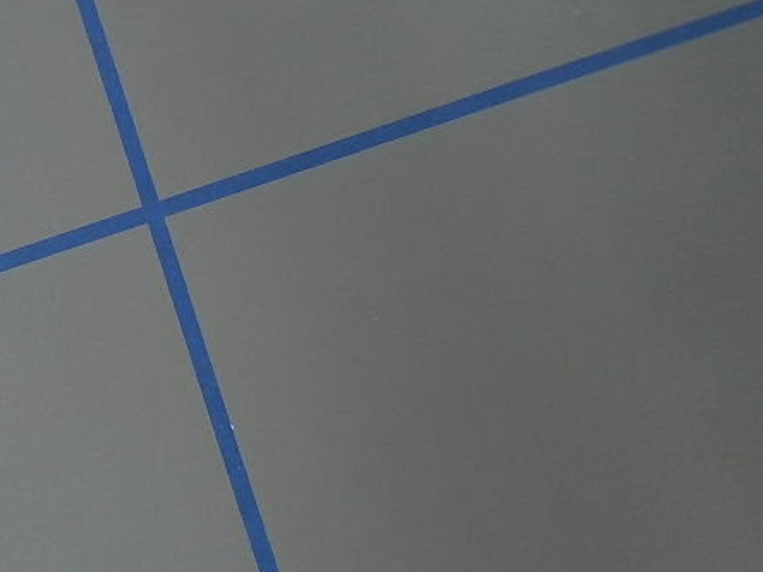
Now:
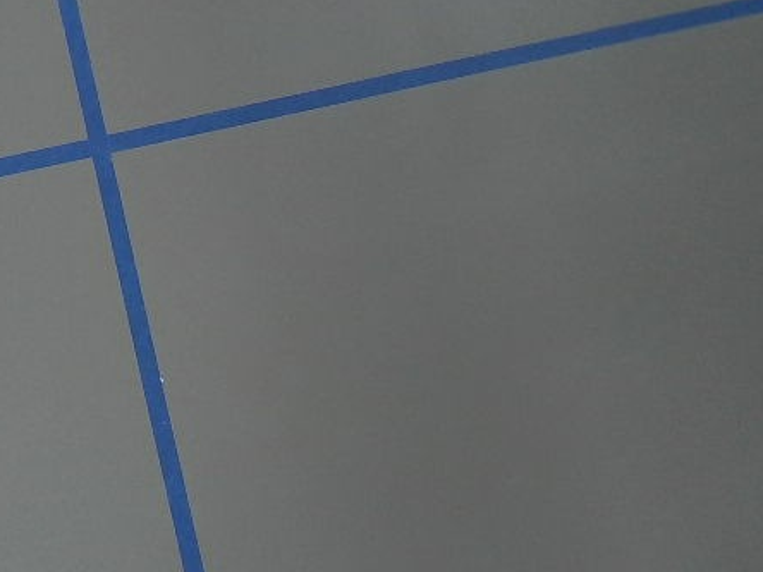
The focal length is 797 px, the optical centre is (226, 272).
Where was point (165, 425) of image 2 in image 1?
[240, 469]
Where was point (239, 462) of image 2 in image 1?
[314, 500]
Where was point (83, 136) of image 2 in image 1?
[137, 204]
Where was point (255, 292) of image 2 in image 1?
[313, 335]
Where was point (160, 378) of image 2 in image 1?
[231, 425]
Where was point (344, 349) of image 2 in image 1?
[405, 382]
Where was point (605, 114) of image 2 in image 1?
[643, 125]
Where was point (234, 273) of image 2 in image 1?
[291, 319]
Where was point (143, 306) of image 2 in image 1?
[208, 358]
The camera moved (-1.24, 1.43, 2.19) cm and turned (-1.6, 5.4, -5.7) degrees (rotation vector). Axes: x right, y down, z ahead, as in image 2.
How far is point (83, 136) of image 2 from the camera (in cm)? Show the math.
Same point in image 1: (137, 204)
Lens distortion: small
With the camera's turn undone = (137, 204) rotated by (1.6, -5.4, 5.7) degrees = (68, 168)
Disparity in y = 168 - 136 = 32 px
Pixels from centre = 168 - 272 = -104 px
Depth = (focal length * move down - pixels from centre * move ahead) / disparity = (797 * 1.43 - (-104) * 2.19) / 32 = (1139.71 - (-227.76)) / 32 = 1367.47 / 32 = 42.7 cm
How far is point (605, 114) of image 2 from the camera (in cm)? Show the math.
Same point in image 1: (643, 125)
Lens distortion: small
With the camera's turn undone = (643, 125) rotated by (1.6, -5.4, 5.7) degrees = (566, 146)
Disparity in x = 566 - 605 = -39 px
Pixels from centre = 566 - 226 = 340 px
Depth = (focal length * move right - pixels from centre * move ahead) / disparity = (797 * (-1.24) - 340 * 2.19) / (-39) = (-988.28 - 744.6) / (-39) = -1732.88 / (-39) = 44.4 cm
